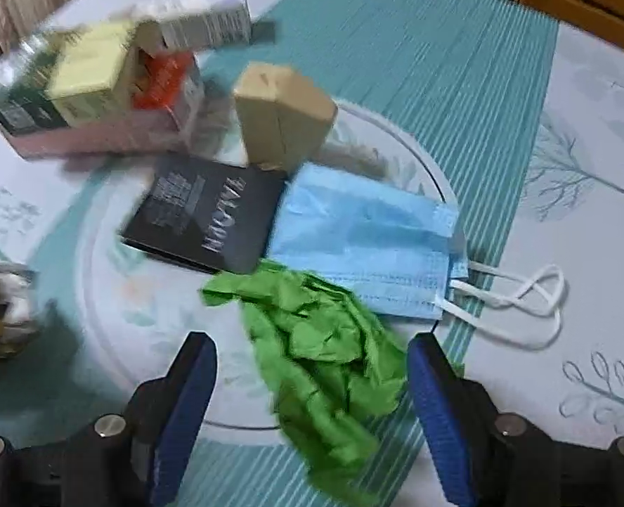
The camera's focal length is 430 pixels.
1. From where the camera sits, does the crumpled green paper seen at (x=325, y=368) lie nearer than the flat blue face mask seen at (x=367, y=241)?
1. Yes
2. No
1. Yes
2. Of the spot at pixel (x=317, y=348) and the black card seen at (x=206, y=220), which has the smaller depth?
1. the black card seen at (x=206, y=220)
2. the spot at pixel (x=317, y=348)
2. the spot at pixel (x=317, y=348)
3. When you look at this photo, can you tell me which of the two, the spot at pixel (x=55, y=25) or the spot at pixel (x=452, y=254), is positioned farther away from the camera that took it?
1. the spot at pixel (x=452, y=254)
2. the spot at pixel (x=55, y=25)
2. the spot at pixel (x=55, y=25)
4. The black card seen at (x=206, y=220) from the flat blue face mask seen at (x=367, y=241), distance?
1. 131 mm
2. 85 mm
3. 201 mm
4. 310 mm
2. 85 mm
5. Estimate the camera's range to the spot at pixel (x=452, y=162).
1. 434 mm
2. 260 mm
2. 260 mm
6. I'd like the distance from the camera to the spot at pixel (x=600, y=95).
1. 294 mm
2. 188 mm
1. 294 mm
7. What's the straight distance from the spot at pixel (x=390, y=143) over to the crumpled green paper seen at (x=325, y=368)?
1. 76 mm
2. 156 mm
2. 156 mm
